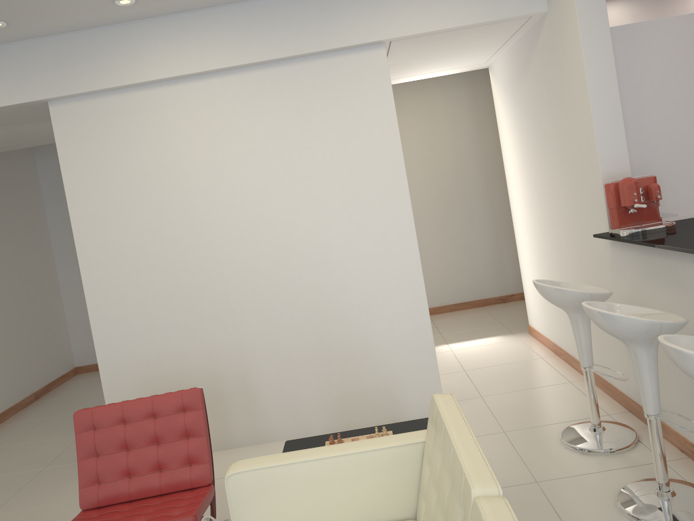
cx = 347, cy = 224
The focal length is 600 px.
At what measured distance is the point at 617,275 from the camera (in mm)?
3816

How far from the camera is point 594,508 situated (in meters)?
2.95

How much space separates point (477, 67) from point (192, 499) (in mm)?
4656

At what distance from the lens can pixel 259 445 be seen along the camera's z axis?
4.47m

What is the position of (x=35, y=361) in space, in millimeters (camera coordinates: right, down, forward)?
(-3670, 1603, 7070)

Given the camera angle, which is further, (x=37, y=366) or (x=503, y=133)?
(x=37, y=366)

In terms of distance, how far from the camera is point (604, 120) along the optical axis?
3797mm

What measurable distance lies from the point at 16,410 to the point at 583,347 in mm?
5946

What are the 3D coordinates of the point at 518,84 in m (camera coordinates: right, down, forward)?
(1.49, -1.21, 5.19)

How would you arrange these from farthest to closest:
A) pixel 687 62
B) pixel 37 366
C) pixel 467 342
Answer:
pixel 37 366 > pixel 467 342 > pixel 687 62

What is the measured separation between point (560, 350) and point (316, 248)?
2.43m

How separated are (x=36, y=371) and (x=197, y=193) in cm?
416

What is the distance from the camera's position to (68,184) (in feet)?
14.4

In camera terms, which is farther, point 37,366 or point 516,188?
point 37,366

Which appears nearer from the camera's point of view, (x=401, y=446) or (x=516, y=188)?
(x=401, y=446)

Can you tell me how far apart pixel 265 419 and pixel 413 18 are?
10.2 feet

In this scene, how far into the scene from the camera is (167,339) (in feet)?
14.6

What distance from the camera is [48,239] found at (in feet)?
25.7

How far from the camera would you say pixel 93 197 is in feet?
14.5

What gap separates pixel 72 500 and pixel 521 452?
298 centimetres

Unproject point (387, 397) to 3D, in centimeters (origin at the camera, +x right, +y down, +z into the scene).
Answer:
(30, 128, 446)

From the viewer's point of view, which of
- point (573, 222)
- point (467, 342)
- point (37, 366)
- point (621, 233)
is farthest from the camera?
point (37, 366)

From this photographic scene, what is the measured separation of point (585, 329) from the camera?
11.8 feet
